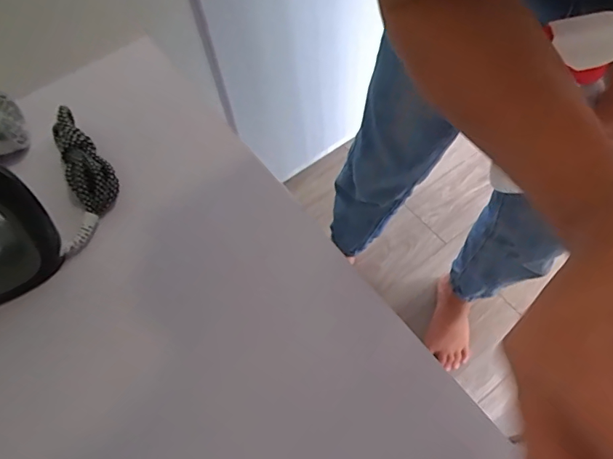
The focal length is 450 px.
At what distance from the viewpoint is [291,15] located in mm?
787

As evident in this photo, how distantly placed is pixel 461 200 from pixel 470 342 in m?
0.369

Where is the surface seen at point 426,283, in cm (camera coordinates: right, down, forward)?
(28.2, 12.7, 104.6)

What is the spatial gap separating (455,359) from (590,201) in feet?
2.714

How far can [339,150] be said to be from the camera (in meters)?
1.269

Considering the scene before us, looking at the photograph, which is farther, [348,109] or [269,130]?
[348,109]

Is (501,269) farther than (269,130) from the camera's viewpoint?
No

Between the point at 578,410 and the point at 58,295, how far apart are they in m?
0.459

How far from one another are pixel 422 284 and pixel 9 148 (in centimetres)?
84.4

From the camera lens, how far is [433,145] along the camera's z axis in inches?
24.44

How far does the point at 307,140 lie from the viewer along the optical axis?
42.64 inches

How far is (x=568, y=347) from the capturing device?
0.153m

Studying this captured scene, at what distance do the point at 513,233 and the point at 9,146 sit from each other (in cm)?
70.8

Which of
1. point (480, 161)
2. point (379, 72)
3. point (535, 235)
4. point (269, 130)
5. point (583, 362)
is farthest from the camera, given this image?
point (480, 161)

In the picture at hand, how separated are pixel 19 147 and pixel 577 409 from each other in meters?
0.584

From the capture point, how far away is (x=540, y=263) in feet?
2.415

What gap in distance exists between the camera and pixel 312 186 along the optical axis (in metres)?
1.214

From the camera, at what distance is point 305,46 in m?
0.864

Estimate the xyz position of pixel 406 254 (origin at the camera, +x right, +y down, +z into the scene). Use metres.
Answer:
(0.248, 0.062, 1.099)

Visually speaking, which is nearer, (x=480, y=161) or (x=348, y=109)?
(x=348, y=109)

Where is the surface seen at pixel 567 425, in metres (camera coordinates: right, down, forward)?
(0.085, 0.064, 0.145)

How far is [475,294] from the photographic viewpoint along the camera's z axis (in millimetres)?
899

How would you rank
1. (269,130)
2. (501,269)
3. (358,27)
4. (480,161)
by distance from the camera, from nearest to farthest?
(501,269) → (358,27) → (269,130) → (480,161)
